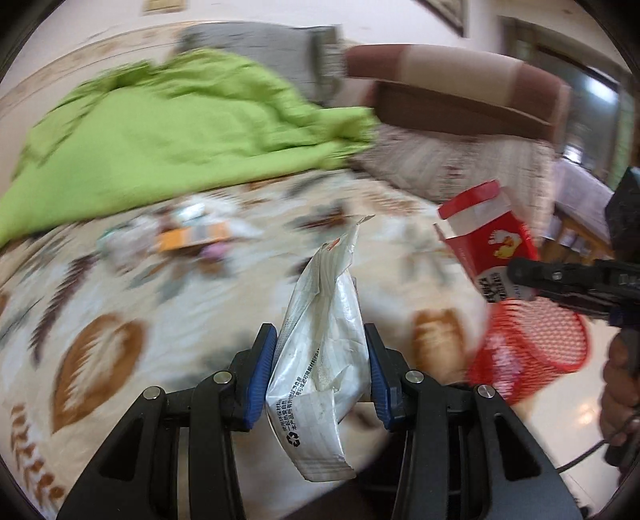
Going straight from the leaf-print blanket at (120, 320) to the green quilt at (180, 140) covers 49.5 centimetres.
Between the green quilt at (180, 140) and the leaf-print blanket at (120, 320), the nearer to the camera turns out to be the leaf-print blanket.
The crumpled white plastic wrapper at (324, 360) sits 9.5 centimetres from the camera.
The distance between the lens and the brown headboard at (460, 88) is 52.2 centimetres.
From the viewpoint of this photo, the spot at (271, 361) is 9.8 centimetres away.
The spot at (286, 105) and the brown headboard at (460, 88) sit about 55.5 centimetres from each other.
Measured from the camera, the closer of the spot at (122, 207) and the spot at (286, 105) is the spot at (122, 207).
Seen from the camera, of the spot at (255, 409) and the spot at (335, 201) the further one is the spot at (335, 201).
